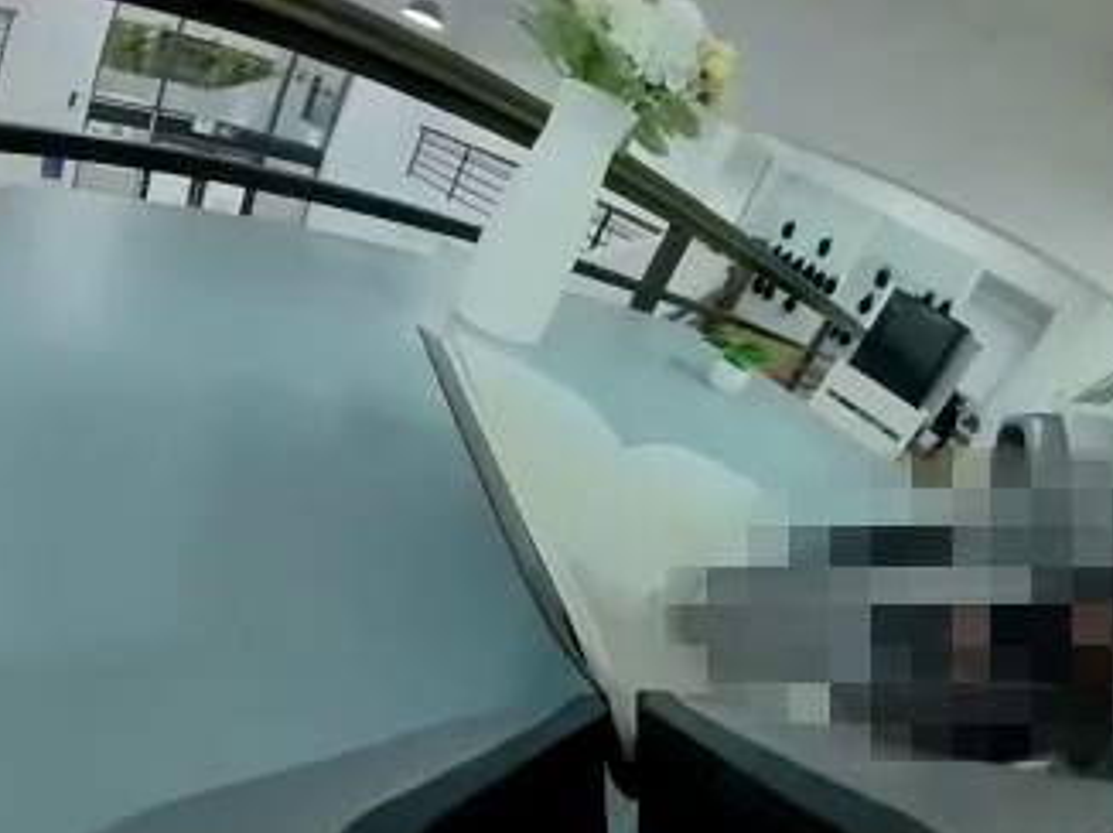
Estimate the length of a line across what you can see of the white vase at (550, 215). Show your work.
True span ≈ 8.3 cm
Edge pixels: (503, 194), (587, 233)
Span in pixels = sqrt((587 - 503)^2 + (233 - 194)^2) = 93 px
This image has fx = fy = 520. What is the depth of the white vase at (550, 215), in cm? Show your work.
Depth = focal length * true span / span in pixels = 520 * 8.3 / 93 = 46.4 cm
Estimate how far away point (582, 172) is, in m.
0.429
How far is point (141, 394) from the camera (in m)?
0.185
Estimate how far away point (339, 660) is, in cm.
14.3
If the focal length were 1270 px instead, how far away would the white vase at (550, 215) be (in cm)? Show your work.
Depth = focal length * true span / span in pixels = 1270 * 8.3 / 93 = 113.3 cm
